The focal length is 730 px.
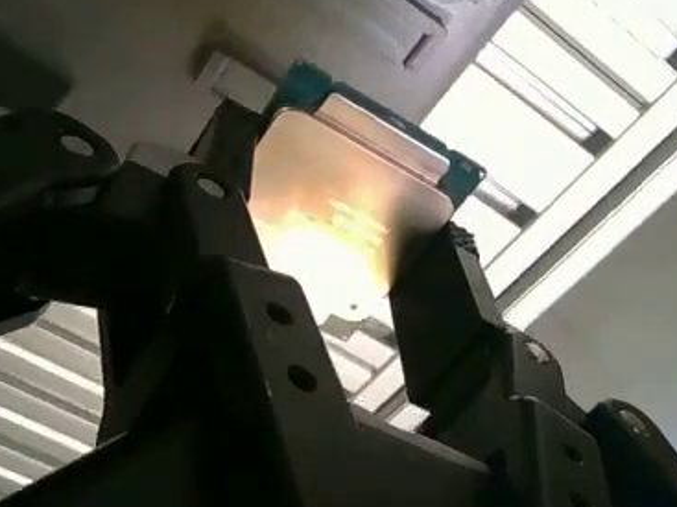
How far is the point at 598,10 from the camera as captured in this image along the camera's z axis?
246 mm

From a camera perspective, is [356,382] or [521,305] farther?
[356,382]

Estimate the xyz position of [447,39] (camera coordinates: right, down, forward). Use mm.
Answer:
(36, -71, 240)

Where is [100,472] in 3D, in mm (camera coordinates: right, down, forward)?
(-22, 20, 68)

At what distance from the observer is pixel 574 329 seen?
1359mm

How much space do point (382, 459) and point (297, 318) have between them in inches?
0.74

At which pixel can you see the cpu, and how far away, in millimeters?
(355, 188), 140 millimeters

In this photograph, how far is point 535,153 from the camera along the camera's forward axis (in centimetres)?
27.6

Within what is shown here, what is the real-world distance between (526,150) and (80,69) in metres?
0.163

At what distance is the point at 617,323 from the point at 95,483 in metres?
1.400

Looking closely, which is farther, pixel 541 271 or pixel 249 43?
pixel 541 271

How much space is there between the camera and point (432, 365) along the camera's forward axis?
0.433ft

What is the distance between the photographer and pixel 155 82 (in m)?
0.246

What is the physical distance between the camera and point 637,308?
134.1cm

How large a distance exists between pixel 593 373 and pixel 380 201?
139.0 cm

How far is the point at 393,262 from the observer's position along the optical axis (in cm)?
14.8

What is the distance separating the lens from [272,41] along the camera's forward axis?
0.239 meters

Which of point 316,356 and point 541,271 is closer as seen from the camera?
point 316,356
